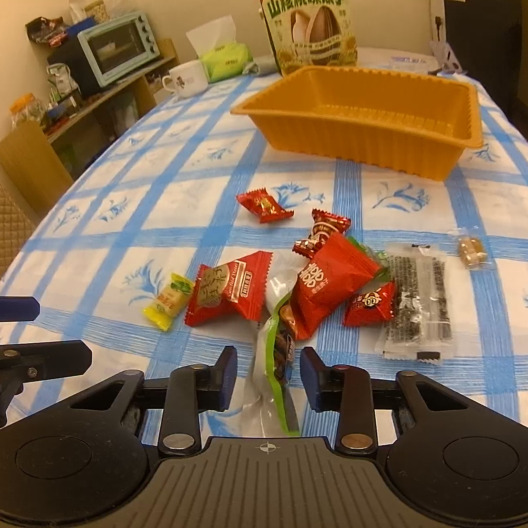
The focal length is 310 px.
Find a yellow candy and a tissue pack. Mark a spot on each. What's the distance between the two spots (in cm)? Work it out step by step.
Yellow candy: at (169, 300), depth ~ 23.3 cm
Tissue pack: at (223, 58), depth ~ 64.2 cm
Difference in the image plane ~ 60.4 cm
Depth difference = 64.2 - 23.3 = 40.9 cm
Straight-line distance = sqrt(difference in the image plane**2 + depth difference**2) = sqrt(60.4**2 + 40.9**2) = 72.9 cm
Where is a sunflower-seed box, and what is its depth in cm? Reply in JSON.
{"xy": [310, 36], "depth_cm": 50.0}
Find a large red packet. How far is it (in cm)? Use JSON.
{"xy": [229, 288], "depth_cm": 20.0}
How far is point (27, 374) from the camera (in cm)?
10.1
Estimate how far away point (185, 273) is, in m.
0.264
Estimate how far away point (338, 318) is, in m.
0.206
